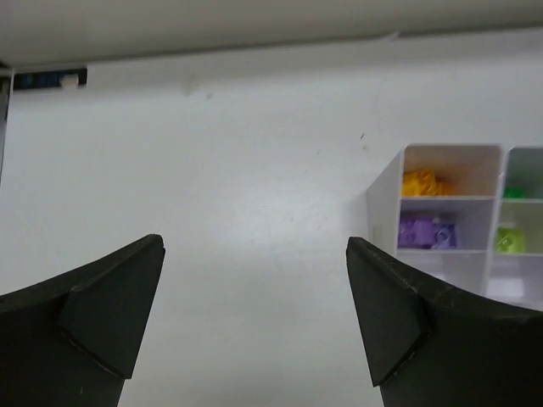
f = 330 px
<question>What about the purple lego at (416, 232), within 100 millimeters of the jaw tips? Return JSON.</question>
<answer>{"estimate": false}</answer>
